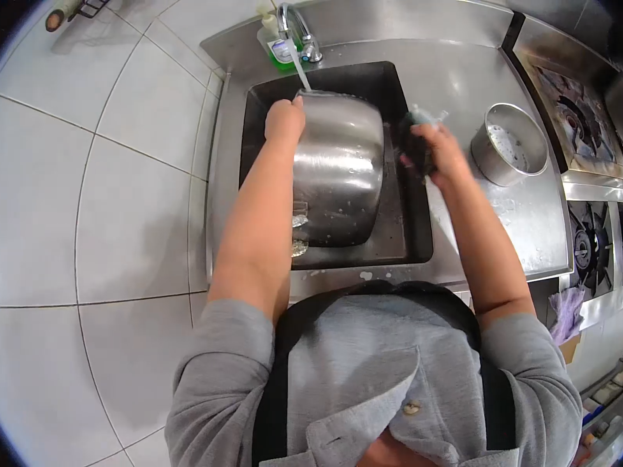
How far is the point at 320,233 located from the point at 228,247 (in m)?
0.244

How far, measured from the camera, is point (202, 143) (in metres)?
0.598

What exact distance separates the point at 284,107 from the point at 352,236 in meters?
0.287

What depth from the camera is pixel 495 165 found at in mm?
379

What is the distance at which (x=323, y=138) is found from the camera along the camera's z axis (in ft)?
1.355

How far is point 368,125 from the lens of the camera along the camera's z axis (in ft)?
1.381

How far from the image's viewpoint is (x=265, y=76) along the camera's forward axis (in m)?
0.574

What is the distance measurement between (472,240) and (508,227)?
217mm

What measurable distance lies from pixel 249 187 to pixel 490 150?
47.5 cm

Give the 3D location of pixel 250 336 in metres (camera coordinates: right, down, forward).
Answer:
(-0.055, 0.091, 0.195)

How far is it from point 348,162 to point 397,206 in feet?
1.221

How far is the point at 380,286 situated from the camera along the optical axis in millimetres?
206

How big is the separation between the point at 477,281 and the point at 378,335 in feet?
0.620

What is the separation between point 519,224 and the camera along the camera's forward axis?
0.361m

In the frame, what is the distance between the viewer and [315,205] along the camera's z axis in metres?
0.437

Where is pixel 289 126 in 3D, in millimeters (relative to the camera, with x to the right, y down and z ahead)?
(-35, -167, 350)

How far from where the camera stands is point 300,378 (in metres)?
0.161

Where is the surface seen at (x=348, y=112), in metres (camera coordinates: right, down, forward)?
(0.071, -0.239, 0.428)
